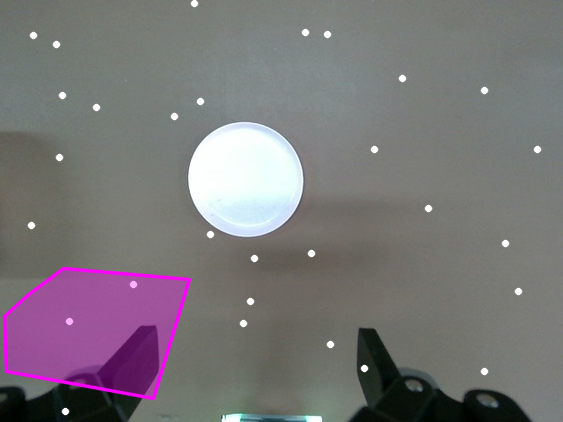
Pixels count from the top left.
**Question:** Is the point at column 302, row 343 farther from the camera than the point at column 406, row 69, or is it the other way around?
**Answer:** point at column 302, row 343

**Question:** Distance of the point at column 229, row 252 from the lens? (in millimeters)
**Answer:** 593

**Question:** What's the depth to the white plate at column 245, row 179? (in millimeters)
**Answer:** 562

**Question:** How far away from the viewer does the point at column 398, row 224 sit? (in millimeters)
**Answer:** 573

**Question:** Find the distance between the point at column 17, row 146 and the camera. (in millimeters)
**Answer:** 563

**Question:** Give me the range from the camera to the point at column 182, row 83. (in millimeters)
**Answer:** 535

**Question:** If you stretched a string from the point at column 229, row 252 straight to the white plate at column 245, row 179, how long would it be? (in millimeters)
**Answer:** 132

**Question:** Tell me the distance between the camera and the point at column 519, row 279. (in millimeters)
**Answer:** 586

